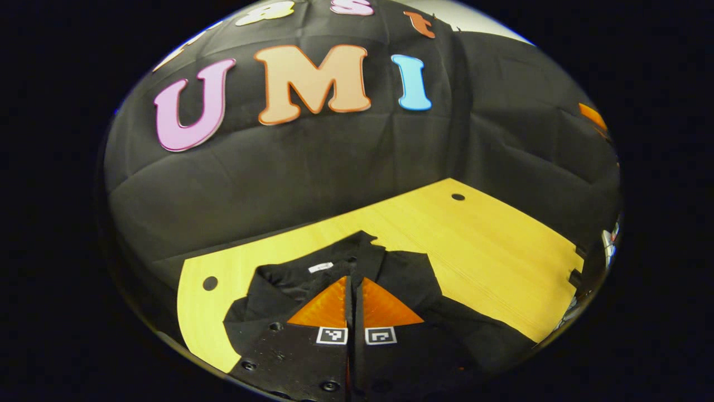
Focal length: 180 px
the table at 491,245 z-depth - 0.326 meters
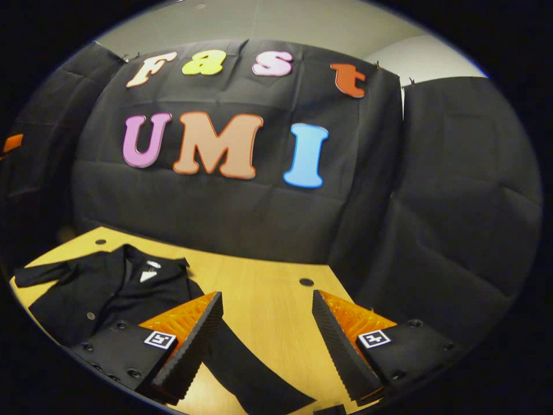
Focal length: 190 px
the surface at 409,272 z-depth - 0.660 meters
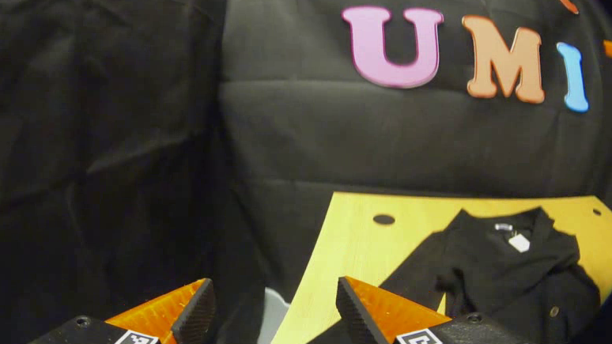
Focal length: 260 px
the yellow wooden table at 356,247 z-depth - 0.445 meters
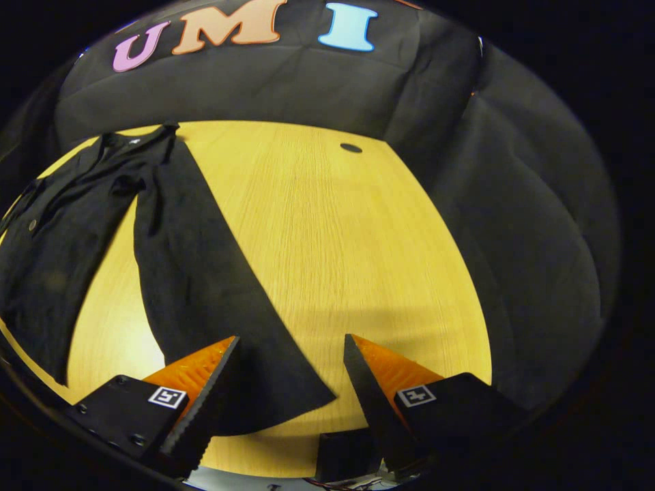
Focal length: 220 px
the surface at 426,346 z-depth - 0.212 meters
